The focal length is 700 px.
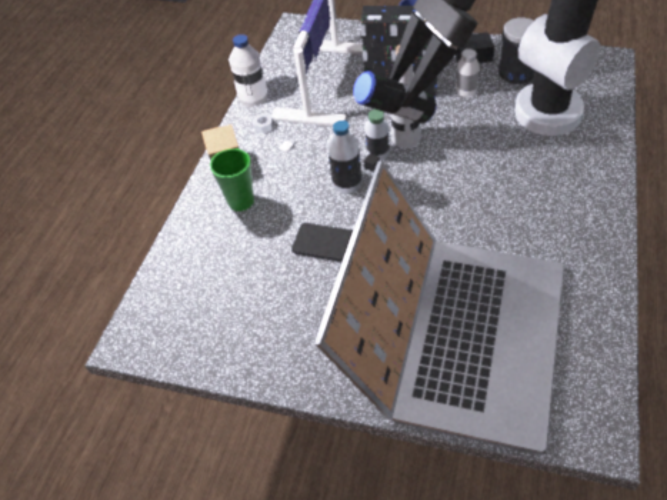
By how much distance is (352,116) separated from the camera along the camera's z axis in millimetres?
1503

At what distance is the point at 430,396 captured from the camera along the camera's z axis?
1088 millimetres

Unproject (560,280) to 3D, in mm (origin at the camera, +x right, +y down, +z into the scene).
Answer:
(391, 53, 1188)

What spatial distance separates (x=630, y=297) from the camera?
116.8cm

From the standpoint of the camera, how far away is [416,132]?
1.403 m

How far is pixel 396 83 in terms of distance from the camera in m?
1.069

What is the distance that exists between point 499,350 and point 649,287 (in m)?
1.053

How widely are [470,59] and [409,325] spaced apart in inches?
24.44

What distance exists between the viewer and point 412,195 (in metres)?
1.352

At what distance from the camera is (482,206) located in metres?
1.318

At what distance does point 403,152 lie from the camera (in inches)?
56.05

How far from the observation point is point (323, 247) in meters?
1.285

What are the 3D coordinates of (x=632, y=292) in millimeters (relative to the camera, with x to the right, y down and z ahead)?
(510, 73, 1174)

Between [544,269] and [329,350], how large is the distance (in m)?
0.456

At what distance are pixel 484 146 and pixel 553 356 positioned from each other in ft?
1.607

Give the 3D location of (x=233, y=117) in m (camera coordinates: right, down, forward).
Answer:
(-0.219, -0.291, 1.534)

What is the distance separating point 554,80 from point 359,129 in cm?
41.7
